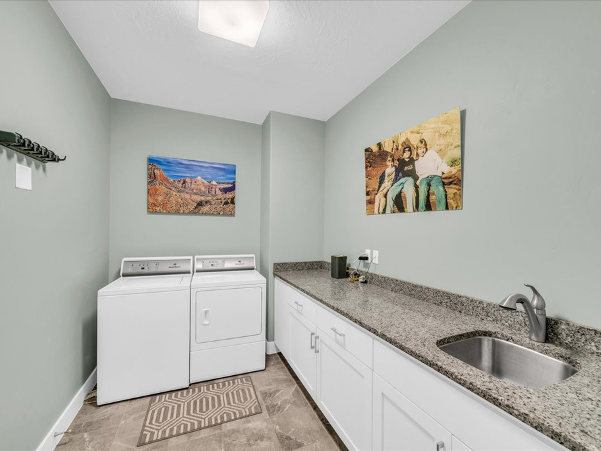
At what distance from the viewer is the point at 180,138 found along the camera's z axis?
2877 millimetres

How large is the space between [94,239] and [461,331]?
2.75 m

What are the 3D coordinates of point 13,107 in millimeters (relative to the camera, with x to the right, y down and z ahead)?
(-1371, -564, 1293)

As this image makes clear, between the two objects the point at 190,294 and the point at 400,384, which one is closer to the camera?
the point at 400,384

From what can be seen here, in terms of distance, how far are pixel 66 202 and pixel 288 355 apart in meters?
2.06

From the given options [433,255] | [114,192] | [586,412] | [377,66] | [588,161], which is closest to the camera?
[586,412]

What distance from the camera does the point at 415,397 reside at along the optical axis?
984mm

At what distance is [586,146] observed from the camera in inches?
38.4

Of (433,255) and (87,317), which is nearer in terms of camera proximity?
(433,255)

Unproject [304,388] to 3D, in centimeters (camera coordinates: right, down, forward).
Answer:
(4, 135, 216)

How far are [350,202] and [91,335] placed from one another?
8.23 ft

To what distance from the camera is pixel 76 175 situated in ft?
6.39

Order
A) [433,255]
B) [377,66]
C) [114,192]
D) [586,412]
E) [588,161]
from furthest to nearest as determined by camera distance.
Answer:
[114,192]
[377,66]
[433,255]
[588,161]
[586,412]

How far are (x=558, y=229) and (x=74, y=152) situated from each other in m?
2.88

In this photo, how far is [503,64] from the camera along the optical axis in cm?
127

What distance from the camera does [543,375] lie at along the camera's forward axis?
0.98m

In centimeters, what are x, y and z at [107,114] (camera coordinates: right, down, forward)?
(-185, -107, 257)

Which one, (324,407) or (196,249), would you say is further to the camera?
(196,249)

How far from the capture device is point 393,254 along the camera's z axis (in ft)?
6.56

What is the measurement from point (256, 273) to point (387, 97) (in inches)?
80.8

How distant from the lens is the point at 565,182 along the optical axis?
1.03m

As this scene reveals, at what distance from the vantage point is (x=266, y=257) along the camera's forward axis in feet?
9.56

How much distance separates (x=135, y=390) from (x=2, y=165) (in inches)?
70.5
